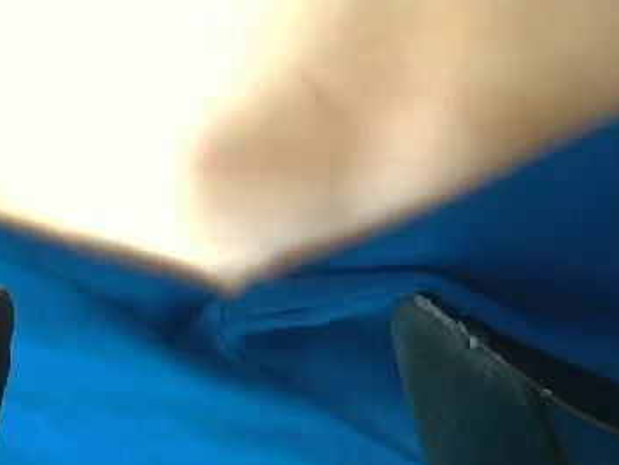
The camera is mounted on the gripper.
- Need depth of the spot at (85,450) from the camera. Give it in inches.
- Roughly 8.5 in.
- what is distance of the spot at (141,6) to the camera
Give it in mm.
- Approximately 147 mm.
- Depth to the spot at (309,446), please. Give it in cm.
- It's about 18.0 cm away.
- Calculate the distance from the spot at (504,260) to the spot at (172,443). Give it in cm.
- 11.2 cm
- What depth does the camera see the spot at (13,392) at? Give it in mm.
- The spot at (13,392) sits about 214 mm away.
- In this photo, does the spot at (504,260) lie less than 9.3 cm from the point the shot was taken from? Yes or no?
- no
